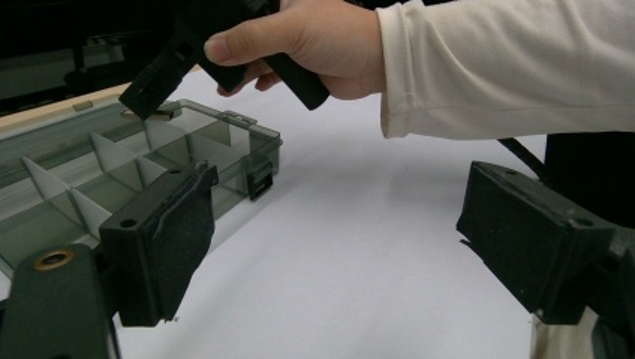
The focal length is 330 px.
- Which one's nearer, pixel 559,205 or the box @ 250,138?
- Pixel 559,205.
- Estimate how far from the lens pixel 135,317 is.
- ~72mm.
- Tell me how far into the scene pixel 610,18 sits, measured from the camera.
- ~198mm.
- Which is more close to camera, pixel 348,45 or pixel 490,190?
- Pixel 490,190.
